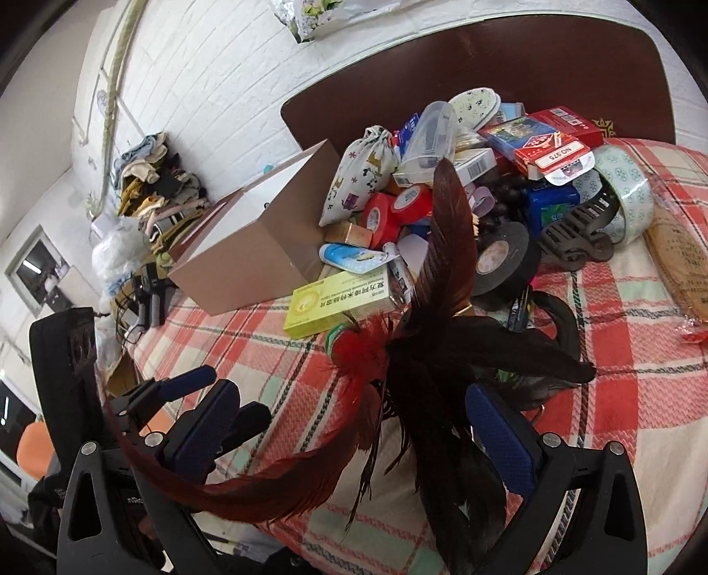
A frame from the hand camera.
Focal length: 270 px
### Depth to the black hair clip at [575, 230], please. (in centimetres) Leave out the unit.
16.3

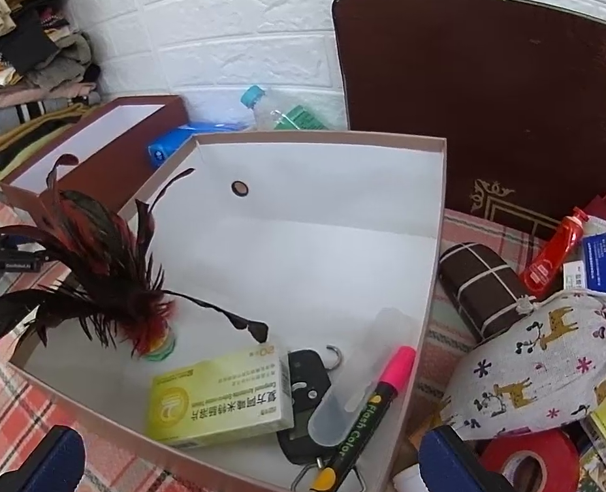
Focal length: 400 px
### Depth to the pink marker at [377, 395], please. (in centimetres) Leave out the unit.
27.2

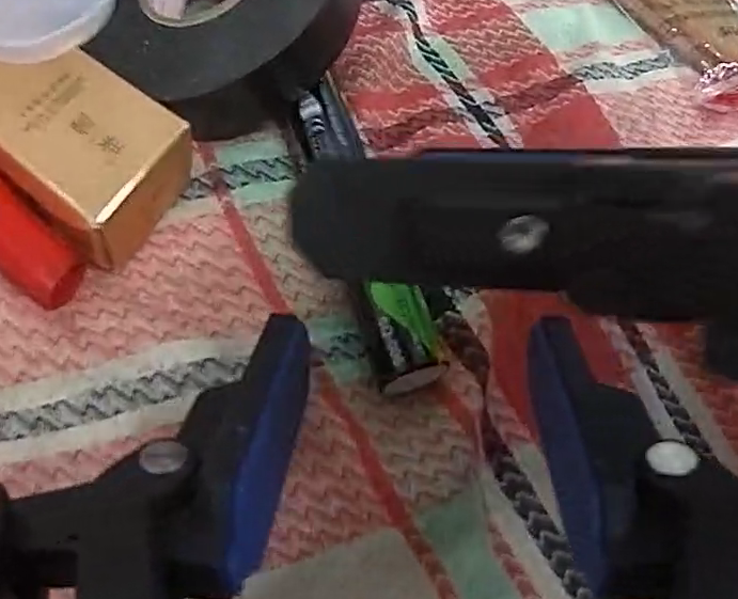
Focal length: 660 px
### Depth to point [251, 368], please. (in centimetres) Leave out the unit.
10.8

